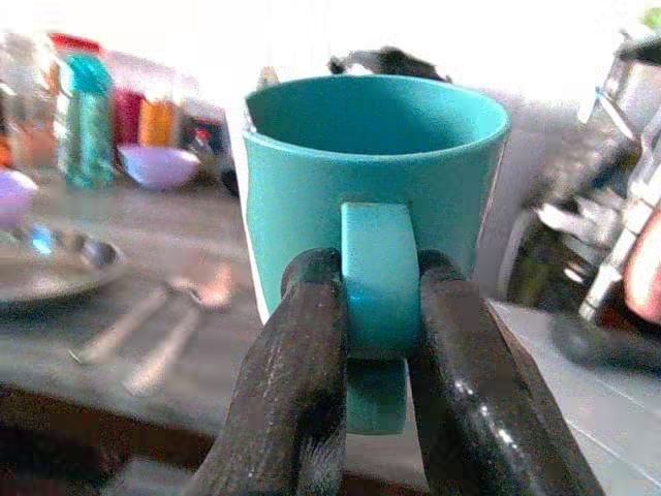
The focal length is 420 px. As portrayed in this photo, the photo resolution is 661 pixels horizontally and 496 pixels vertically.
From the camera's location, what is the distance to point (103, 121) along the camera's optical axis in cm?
70.3

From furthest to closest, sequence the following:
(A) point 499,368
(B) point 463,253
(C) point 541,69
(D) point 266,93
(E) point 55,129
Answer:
(C) point 541,69
(E) point 55,129
(D) point 266,93
(B) point 463,253
(A) point 499,368

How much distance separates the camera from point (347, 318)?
2.84 inches

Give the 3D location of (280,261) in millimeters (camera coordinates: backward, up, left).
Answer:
(-112, -5, 13)

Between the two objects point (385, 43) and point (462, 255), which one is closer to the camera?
point (462, 255)

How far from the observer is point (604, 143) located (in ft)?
2.151

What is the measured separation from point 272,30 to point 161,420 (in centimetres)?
83.5

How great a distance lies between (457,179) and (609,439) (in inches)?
13.00

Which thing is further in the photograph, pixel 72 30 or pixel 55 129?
pixel 72 30

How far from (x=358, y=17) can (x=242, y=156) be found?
88.0 cm

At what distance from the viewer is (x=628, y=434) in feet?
1.066

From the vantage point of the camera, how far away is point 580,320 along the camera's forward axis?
0.445m

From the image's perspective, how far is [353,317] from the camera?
0.075 m

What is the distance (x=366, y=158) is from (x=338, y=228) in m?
0.017

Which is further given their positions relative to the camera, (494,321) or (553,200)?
(553,200)

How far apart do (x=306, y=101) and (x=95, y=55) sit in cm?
93.8

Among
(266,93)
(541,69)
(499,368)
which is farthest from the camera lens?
(541,69)

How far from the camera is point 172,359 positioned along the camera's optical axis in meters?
0.315

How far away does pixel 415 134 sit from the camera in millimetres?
153

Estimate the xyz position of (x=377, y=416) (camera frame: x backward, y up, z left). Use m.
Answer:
(-0.093, -0.039, -0.011)

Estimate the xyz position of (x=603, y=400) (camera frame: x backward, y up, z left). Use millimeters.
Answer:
(-366, -139, -240)

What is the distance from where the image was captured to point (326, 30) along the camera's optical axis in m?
0.879

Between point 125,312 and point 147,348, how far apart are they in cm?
5.8
